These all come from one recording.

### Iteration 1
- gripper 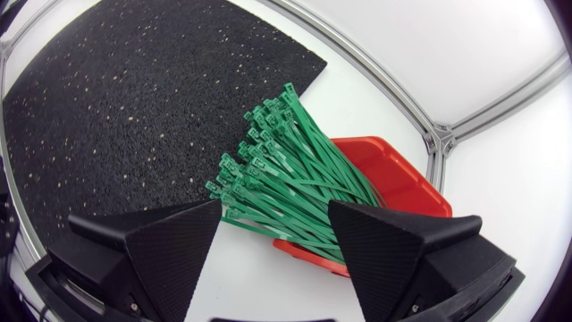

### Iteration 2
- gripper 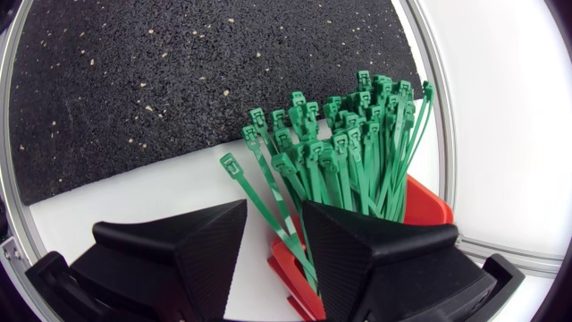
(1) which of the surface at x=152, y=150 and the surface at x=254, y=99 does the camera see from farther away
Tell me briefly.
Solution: Farther: the surface at x=254, y=99
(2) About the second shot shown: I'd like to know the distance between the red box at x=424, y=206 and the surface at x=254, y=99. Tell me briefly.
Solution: roughly 18.3 cm
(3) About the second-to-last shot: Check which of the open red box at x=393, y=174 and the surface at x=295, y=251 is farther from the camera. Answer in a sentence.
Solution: The open red box at x=393, y=174 sits farther back.
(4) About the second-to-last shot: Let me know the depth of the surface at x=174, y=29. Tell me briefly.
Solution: Close to 29.7 cm.
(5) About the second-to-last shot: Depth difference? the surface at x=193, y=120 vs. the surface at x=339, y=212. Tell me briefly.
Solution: Roughly 16.4 cm farther from the camera.
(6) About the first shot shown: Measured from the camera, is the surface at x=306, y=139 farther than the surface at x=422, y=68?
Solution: No.
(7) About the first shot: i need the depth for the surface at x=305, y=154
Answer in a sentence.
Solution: The camera is 20.1 cm from the surface at x=305, y=154.
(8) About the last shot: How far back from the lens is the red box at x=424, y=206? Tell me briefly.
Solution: Roughly 14.6 cm from the viewpoint.
